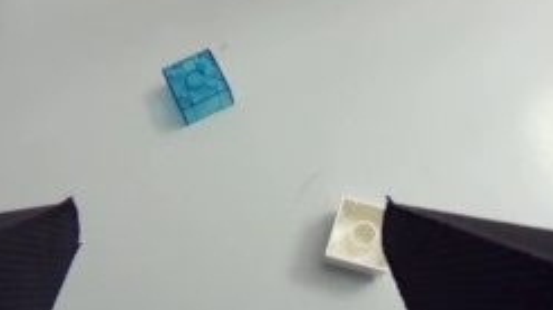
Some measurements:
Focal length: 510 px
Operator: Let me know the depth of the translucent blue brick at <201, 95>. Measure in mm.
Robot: 289
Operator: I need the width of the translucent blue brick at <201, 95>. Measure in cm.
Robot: 3.1
